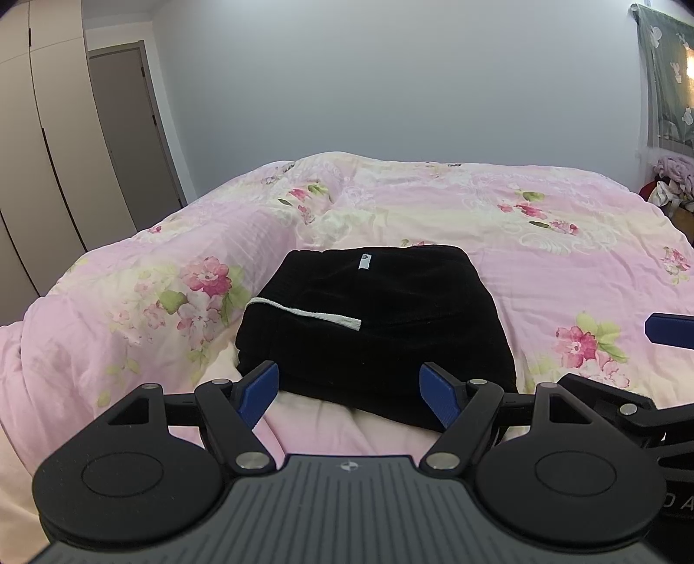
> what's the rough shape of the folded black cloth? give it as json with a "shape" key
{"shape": "rectangular"}
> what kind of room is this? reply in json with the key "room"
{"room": "bedroom"}
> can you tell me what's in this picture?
a folded black piece of fabric lies on a pink floral bedspread in front of a robot gripper, with a plain wall, tall cabinets and a door behind.
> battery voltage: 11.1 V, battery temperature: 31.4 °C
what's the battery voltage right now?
the battery voltage is 11.1 V.
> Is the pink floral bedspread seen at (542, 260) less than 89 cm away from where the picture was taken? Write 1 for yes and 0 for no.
1
